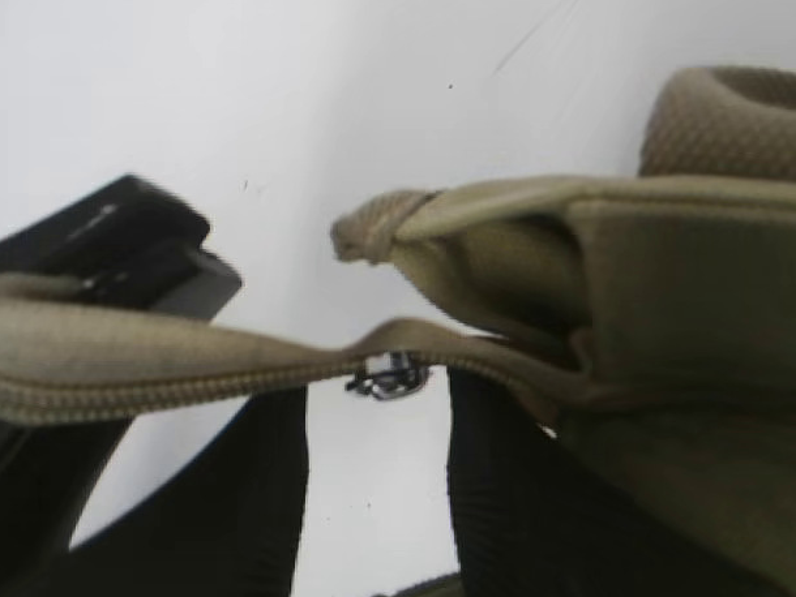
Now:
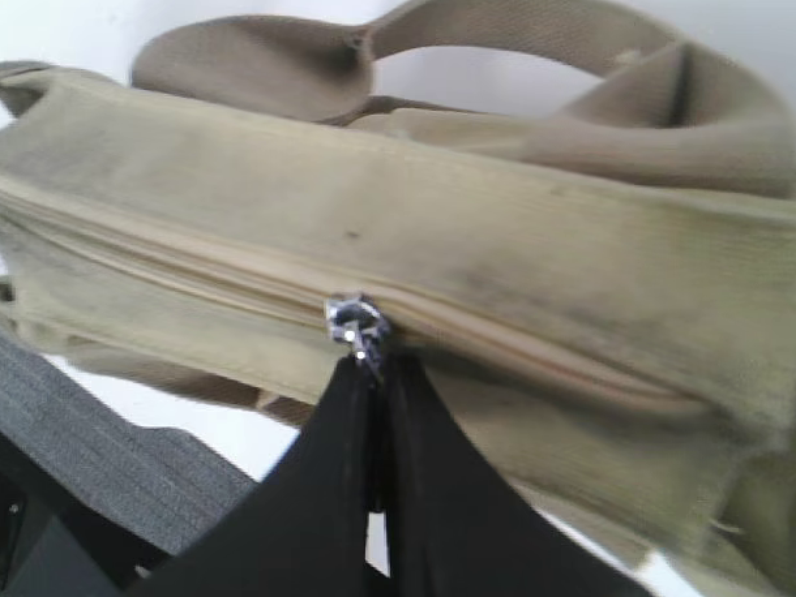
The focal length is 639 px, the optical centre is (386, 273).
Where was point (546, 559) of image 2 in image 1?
on the gripper
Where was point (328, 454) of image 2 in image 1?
on the gripper
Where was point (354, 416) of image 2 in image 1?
on the gripper
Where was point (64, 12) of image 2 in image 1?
[189, 159]
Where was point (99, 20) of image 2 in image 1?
[239, 161]
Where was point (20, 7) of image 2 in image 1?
[127, 163]
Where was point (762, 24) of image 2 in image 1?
out of view
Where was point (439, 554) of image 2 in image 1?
on the gripper
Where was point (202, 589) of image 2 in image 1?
on the gripper
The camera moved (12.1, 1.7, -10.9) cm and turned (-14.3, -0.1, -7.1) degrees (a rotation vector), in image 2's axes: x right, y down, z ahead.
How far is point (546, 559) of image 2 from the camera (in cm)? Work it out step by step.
Same point in image 1: it moves with the camera, so can't triangulate
Estimated depth: about 6.2 cm
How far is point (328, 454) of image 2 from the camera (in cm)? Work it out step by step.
Same point in image 1: it moves with the camera, so can't triangulate
Estimated depth: about 8.5 cm
